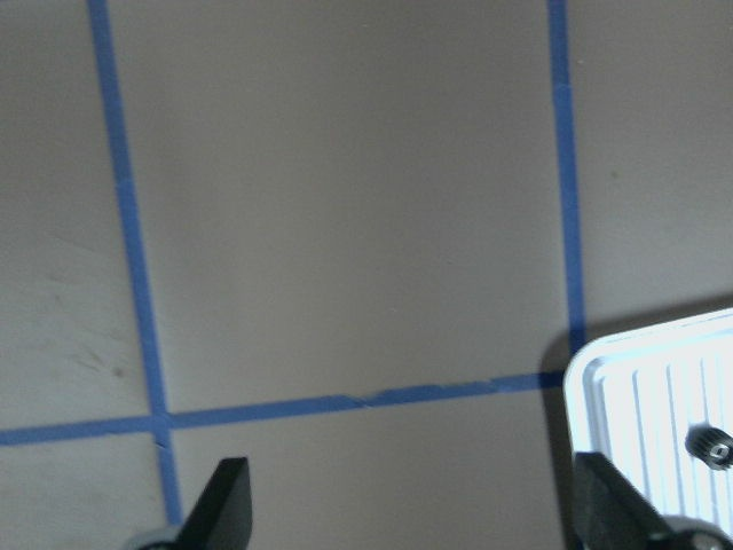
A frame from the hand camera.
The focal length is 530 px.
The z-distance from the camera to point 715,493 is 31.6 centimetres.
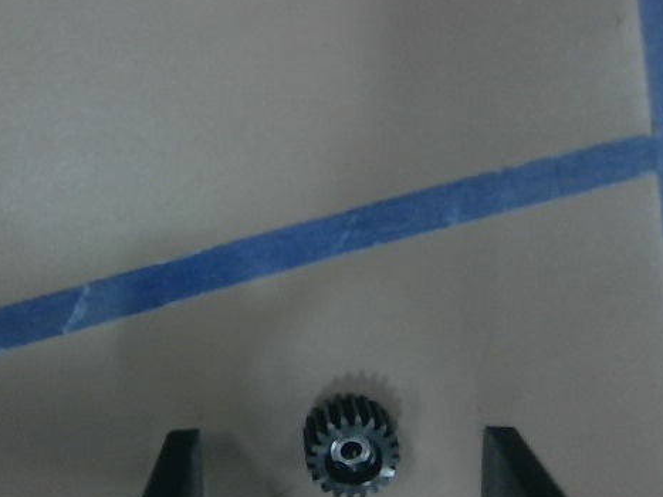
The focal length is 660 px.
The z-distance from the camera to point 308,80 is 13.8 centimetres.
